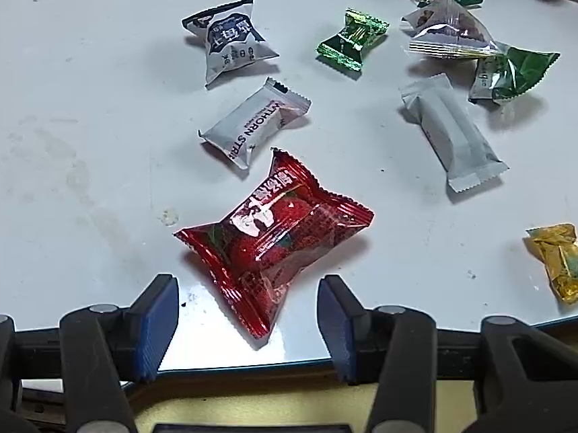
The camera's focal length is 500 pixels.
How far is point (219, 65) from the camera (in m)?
0.321
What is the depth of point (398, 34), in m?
0.364
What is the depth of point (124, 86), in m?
0.330
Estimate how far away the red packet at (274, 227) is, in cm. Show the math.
Physical size ≈ 7.3 cm
Edge pixels: (218, 290), (317, 180)
Size in pixels = √((317 − 218)² + (290 − 180)²) = 148 px
Distance = focal length × physical size ÷ size in pixels = 500 × 7.3 ÷ 148 = 24.7 cm
